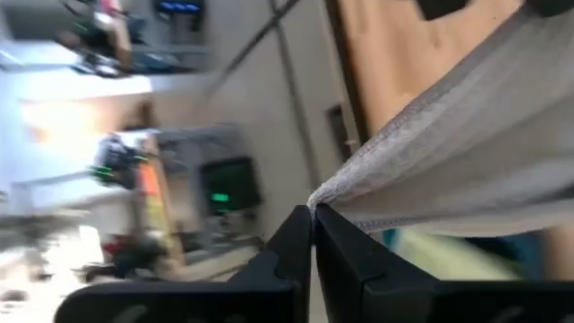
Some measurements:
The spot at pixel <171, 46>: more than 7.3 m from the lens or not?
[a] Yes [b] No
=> b
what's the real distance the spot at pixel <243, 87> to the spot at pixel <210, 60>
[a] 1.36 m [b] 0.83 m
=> b
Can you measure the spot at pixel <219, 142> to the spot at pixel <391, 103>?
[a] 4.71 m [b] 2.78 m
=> b
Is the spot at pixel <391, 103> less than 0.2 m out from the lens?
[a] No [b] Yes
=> a
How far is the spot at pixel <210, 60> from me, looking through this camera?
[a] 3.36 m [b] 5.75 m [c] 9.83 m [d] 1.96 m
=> a
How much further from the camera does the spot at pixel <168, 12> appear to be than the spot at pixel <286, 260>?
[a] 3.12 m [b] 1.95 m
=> a
